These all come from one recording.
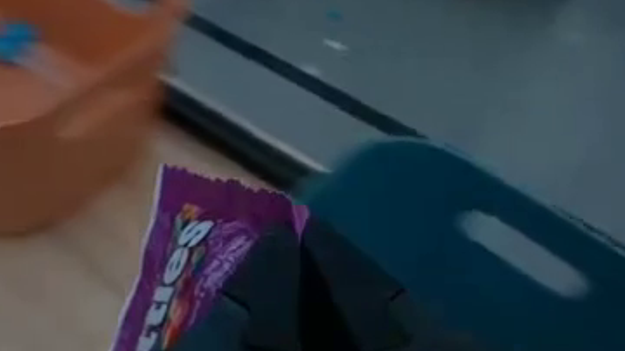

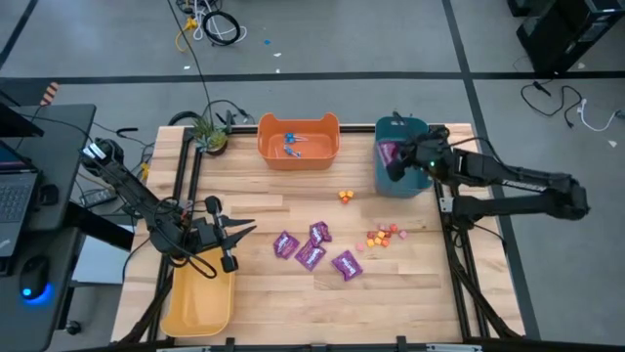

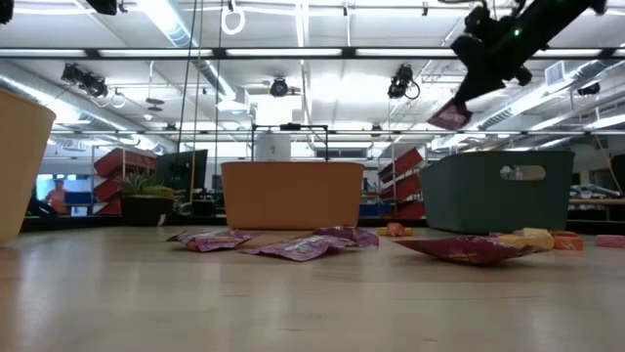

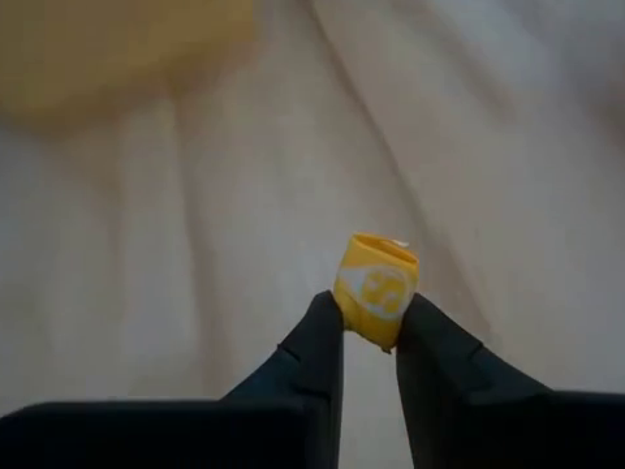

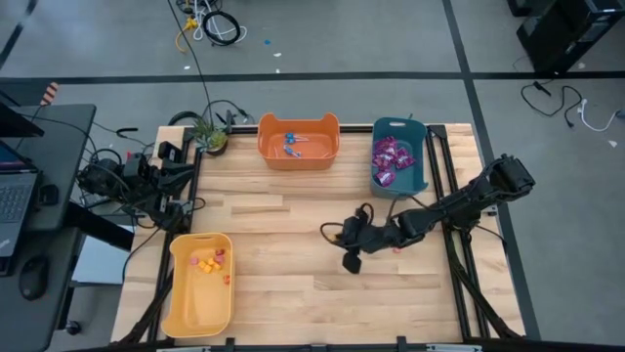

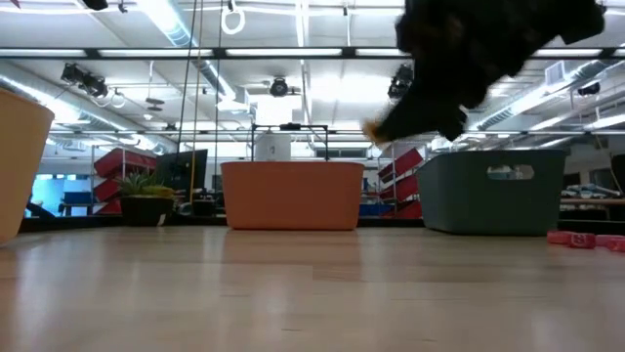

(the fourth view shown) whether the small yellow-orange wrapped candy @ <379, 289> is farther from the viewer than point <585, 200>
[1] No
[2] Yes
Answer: 1
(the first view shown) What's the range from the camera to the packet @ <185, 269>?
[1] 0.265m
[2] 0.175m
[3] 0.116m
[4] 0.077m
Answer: 3
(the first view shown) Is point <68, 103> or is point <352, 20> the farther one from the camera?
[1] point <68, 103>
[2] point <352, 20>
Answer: 2
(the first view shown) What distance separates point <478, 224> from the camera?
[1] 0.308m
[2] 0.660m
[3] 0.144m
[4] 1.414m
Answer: 1
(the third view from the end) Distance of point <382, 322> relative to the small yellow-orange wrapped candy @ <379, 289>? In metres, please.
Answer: 0.007m
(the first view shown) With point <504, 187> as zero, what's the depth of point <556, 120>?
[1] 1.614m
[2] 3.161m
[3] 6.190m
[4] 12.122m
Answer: 1
